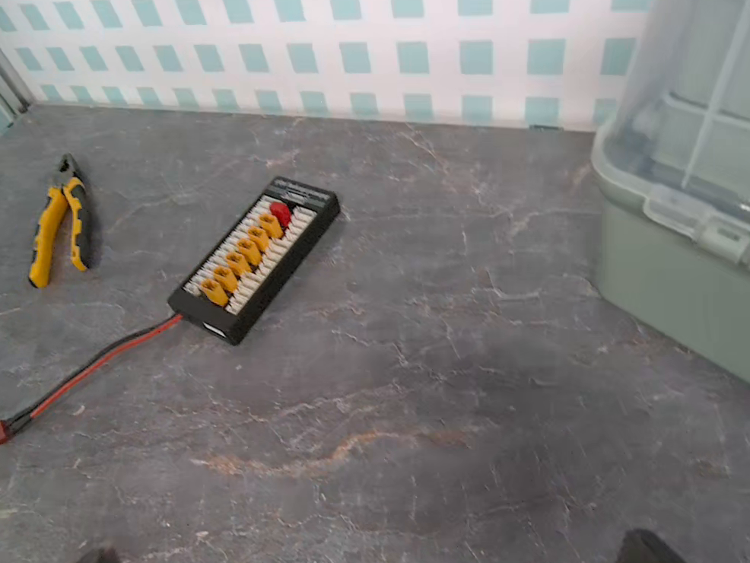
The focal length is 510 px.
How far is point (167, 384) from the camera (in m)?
0.371
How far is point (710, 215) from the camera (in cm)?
21.7
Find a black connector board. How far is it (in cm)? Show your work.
Position in the image: (223, 297)
Endpoints: (200, 325), (309, 185)
Size in pixels = sqrt((309 - 200)^2 + (325 - 185)^2) = 177 px
True size ≈ 14.4 cm
Depth = focal length * true size / size in pixels = 510 * 14.4 / 177 = 41.5 cm
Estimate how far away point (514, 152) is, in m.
0.441
